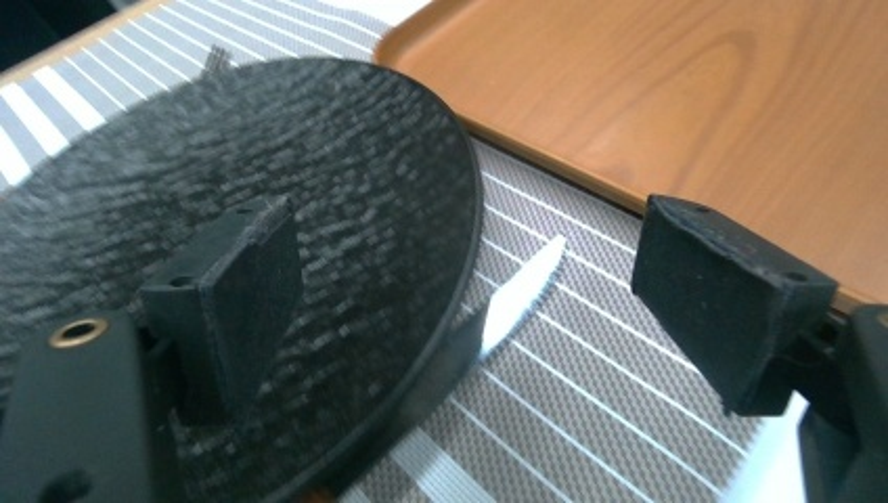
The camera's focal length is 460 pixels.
How far from the blade near x=516, y=296 is the round black textured plate near x=325, y=130, in cm?
11.2
Can I get the width of the blade near x=516, y=296, in cm?
1.1
Could you check which is nearer to the camera, the blade near x=516, y=296 or the round black textured plate?
blade
